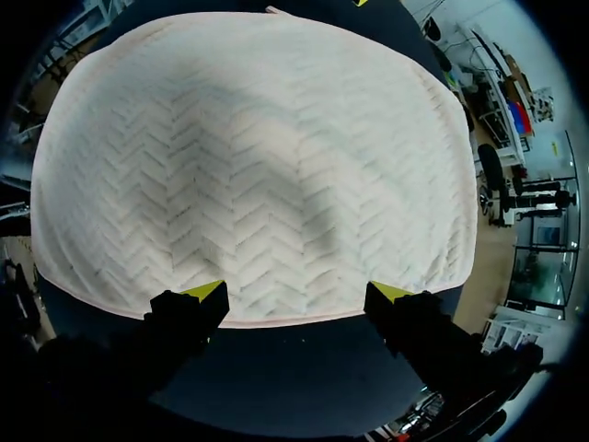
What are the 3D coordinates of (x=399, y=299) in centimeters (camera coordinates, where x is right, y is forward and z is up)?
(4.7, 7.7, -3.8)

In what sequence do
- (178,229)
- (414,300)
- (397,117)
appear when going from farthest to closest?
(397,117) > (178,229) > (414,300)

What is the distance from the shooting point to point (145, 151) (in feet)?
0.390

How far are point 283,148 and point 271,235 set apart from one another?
68mm

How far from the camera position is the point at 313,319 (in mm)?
147

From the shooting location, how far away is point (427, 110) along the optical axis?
192 mm

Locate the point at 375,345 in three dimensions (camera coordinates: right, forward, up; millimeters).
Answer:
(86, 172, -142)

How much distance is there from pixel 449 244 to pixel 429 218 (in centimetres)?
5.8

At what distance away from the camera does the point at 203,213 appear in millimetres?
131

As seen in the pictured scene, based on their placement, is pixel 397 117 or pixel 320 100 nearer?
pixel 320 100

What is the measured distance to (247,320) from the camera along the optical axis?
135 mm

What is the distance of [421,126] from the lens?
0.186m

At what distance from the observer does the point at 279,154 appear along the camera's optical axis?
0.473ft

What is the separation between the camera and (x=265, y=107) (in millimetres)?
142

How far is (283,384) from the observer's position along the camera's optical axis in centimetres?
14.4

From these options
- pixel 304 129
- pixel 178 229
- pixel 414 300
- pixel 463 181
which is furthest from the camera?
pixel 463 181

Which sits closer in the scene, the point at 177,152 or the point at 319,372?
the point at 177,152

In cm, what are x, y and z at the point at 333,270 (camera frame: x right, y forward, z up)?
(2.8, 15.2, -4.1)

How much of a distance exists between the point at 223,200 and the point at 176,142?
6.7cm

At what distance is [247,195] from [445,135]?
10.83 inches

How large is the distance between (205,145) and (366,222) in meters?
0.148
